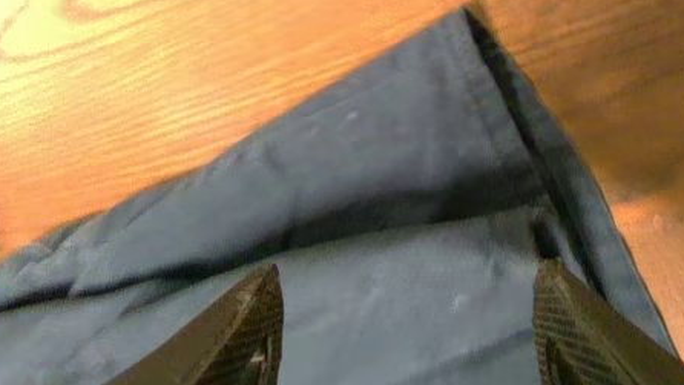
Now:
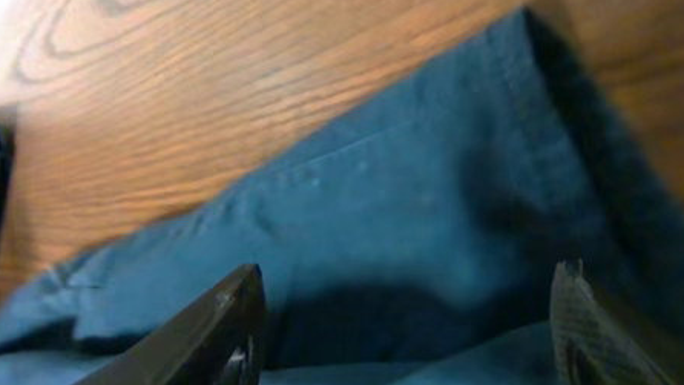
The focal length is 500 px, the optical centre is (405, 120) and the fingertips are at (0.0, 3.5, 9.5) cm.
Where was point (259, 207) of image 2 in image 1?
[269, 152]
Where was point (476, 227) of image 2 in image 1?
[436, 143]
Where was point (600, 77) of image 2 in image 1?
[507, 49]
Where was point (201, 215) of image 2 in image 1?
[212, 166]
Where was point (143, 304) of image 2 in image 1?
[154, 246]
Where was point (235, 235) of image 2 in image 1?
[248, 175]
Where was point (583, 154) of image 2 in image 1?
[502, 92]
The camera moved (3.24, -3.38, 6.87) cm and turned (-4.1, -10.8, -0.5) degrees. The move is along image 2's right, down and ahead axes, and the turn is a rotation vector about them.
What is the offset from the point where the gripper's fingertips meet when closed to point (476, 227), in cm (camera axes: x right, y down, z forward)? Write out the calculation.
Same point in image 1: (436, 143)
Lens distortion: small
With the camera's turn undone = (436, 143) rotated by (4.1, 10.8, 0.5) degrees = (533, 108)
Disparity in y = 108 - 227 = -119 px
Pixels from centre = 108 - 120 = -12 px
Depth = (focal length × move down - pixels from centre × move ahead) / disparity = (500 × (-3.38) - (-12) × 6.87) / (-119) = (-1690 - (-82.44)) / (-119) = -1607.56 / (-119) = 13.5 cm
Right of the camera = (x - centre x) × depth / focal length = (476 - 405) × 13.5 / 500 = 1.9 cm
Down from the camera = (y - centre y) × depth / focal length = (227 - 120) × 13.5 / 500 = 2.9 cm
Offset = (right, down, depth) - fingertips = (1.9, 2.9, 13.5) - (0.0, 3.5, 9.5) = (1.9, -0.6, 4.0) cm
Is that point where the fingertips would close? no
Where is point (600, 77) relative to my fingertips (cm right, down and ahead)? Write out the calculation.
Same point in image 1: (507, 49)
Lens distortion: small
With the camera's turn undone = (507, 49) rotated by (4.1, 10.8, 0.5) degrees = (613, 8)
Disparity in y = 8 - 77 = -69 px
Pixels from centre = 8 - 120 = -112 px
Depth = (focal length × move down - pixels from centre × move ahead) / disparity = (500 × (-3.38) - (-112) × 6.87) / (-69) = (-1690 - (-769.44)) / (-69) = -920.56 / (-69) = 13.3 cm
Right of the camera = (x - centre x) × depth / focal length = (600 - 405) × 13.3 / 500 = 5.2 cm
Down from the camera = (y - centre y) × depth / focal length = (77 - 120) × 13.3 / 500 = -1.1 cm
Offset = (right, down, depth) - fingertips = (5.2, -1.1, 13.3) - (0.0, 3.5, 9.5) = (5.2, -4.6, 3.8) cm
Is that point where the fingertips would close? no
